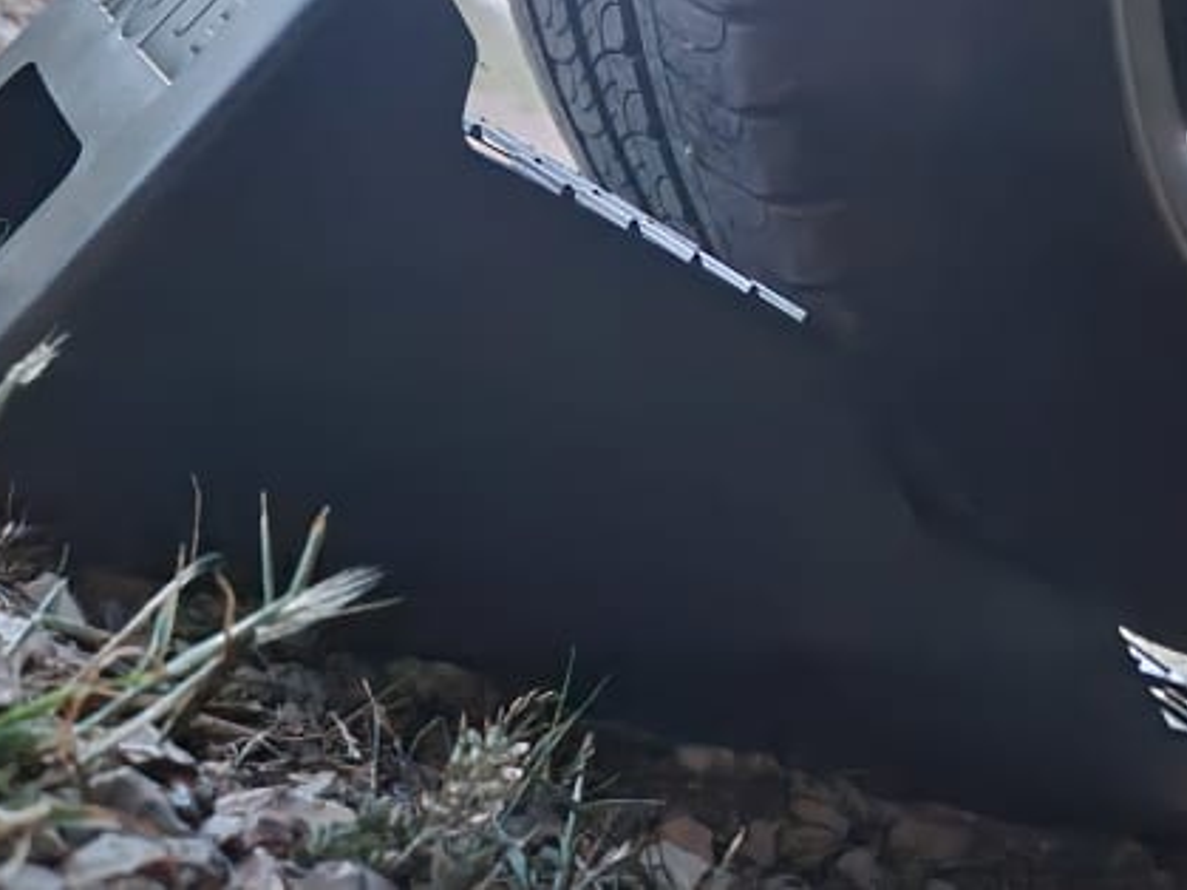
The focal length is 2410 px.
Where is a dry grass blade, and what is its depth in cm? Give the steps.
Pixel: (213, 653)
Endpoints: (77, 727), (375, 571)
Apparent size = sqrt((375 - 77)**2 + (727 - 571)**2) = 336 px
Real size ~ 9.1 cm
Distance from the camera = focal length * real size / apparent size = 2410 * 9.1 / 336 = 65.3 cm
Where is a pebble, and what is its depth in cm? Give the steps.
Pixel: (273, 817)
Endpoints: (202, 826), (355, 814)
Apparent size = sqrt((355 - 202)**2 + (826 - 814)**2) = 153 px
Real size ~ 4.4 cm
Distance from the camera = focal length * real size / apparent size = 2410 * 4.4 / 153 = 69.3 cm
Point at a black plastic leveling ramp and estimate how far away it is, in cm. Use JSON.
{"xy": [485, 389], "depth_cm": 82.6}
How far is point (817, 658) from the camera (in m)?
0.91
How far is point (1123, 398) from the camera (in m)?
0.91
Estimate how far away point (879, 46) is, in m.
0.84
